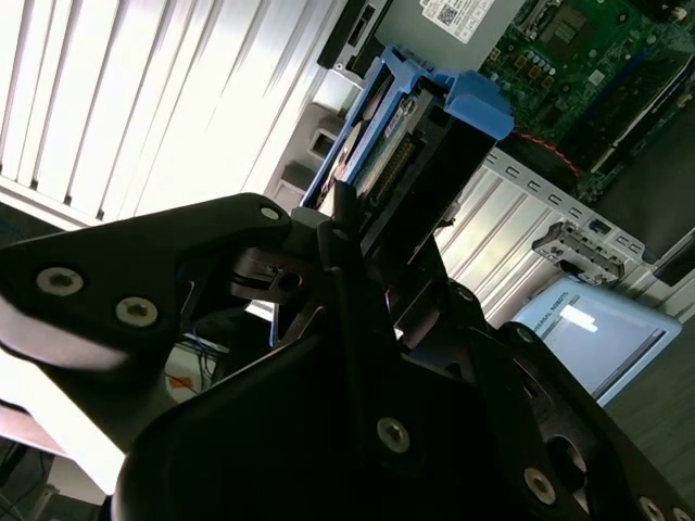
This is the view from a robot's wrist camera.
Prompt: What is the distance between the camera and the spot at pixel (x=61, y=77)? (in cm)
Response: 45.0 centimeters

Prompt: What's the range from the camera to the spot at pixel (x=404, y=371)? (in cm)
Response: 8.1 centimeters

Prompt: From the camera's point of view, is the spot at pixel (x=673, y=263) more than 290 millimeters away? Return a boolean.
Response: true

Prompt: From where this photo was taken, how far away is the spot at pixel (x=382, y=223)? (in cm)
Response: 13.7 centimeters

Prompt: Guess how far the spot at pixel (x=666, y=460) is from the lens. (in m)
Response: 2.155 meters

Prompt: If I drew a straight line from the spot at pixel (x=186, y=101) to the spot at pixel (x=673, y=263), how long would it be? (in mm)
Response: 497 millimeters

